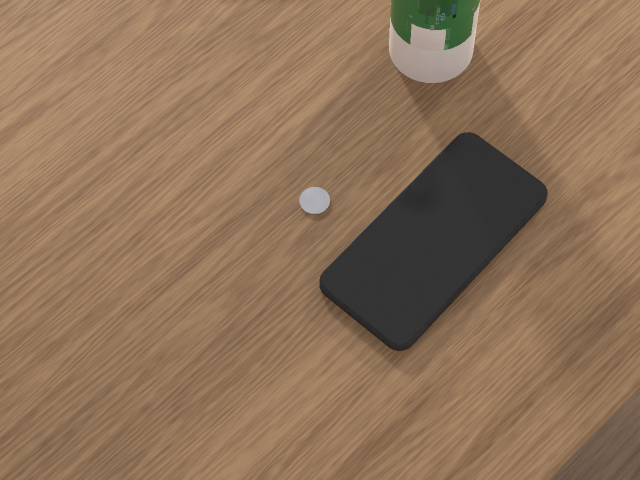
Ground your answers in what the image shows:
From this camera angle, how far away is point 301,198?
3.292 ft

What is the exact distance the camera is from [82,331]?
964 millimetres

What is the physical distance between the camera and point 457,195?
0.996 m

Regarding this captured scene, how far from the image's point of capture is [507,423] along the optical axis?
932mm

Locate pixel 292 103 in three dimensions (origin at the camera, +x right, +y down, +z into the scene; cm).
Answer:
(-1.9, -9.5, 104.0)

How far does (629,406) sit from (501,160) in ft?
2.244

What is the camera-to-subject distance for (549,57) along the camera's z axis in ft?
3.458

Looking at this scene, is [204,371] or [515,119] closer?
[204,371]

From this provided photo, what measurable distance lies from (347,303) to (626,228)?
0.639 feet

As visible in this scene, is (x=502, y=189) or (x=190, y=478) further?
(x=502, y=189)

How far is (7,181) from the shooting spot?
1.015m

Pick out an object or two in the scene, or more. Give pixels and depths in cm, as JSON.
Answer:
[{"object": "phone", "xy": [433, 240], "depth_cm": 98.1}]

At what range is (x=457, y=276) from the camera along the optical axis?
3.179ft

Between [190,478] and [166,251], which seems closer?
[190,478]

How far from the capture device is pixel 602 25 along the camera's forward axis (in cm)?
106.5

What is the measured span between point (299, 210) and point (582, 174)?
0.635 ft

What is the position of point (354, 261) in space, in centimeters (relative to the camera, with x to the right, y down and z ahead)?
(2.3, 1.4, 97.5)

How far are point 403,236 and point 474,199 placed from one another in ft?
0.181
